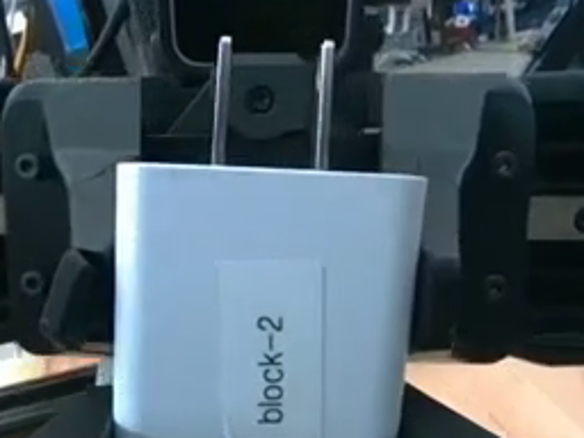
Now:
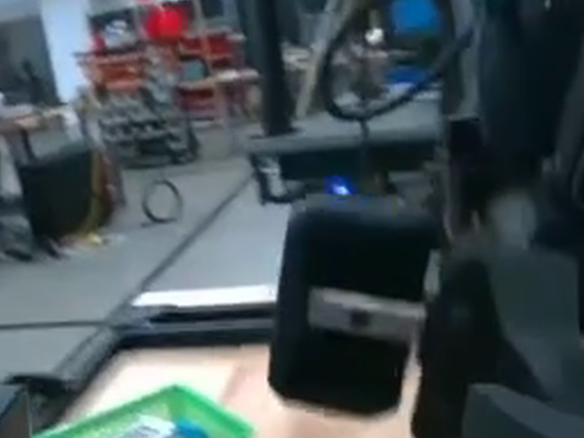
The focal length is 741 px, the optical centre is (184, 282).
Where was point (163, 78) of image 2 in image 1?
out of view
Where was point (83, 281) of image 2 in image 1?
out of view
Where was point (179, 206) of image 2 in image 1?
out of view
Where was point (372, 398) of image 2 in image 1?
moved
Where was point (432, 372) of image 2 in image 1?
moved
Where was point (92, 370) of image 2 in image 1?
out of view
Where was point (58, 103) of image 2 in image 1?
out of view
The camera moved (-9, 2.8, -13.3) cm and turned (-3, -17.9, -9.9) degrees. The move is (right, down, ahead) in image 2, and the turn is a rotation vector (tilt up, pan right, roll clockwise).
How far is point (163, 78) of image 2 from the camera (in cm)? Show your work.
In image 1: out of view, so can't triangulate
Depth by eye ≈ 559.0 cm
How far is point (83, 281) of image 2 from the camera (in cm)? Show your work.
In image 1: out of view, so can't triangulate
Depth by eye ≈ 412.1 cm
